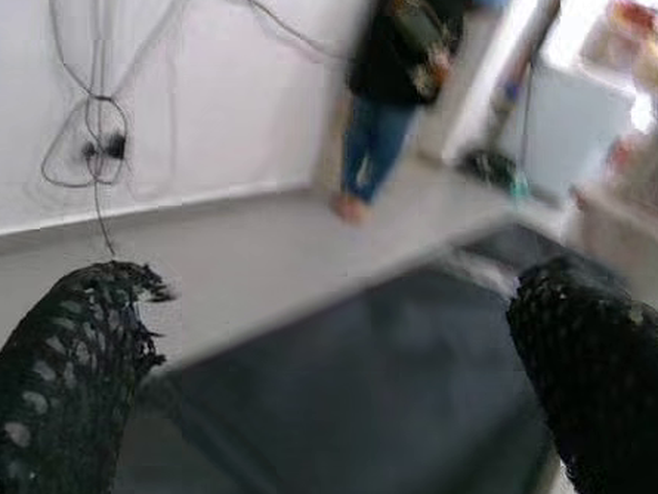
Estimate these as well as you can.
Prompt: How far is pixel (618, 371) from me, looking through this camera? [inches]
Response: I'd estimate 3.0 in.

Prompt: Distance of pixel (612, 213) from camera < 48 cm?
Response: no

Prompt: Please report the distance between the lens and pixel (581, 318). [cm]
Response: It's 8.5 cm away.

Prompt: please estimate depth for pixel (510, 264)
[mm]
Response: Close to 537 mm.

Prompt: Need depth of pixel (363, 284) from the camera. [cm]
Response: Estimated at 41.1 cm.

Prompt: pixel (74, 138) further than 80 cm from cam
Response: yes

